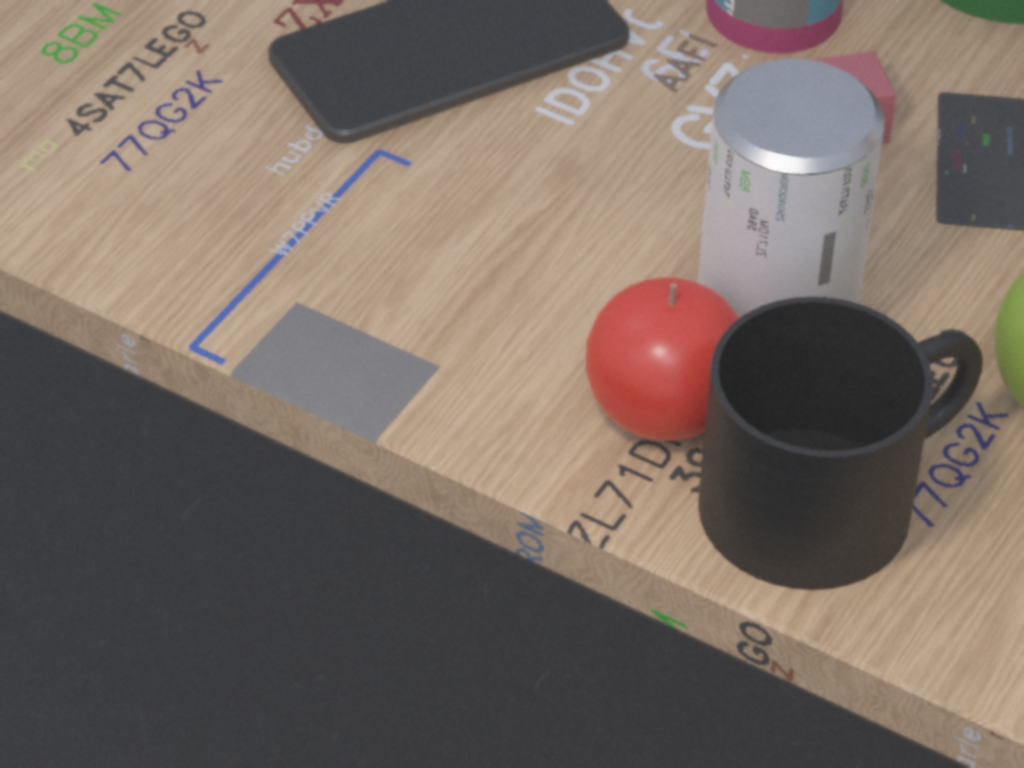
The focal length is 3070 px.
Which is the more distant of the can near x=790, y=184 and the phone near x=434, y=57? phone
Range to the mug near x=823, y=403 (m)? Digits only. 1.21
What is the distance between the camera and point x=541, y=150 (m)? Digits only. 1.34
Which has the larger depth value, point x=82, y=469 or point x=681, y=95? point x=82, y=469
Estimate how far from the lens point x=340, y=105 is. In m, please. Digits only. 1.35
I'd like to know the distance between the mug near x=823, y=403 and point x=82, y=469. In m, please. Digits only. 1.09
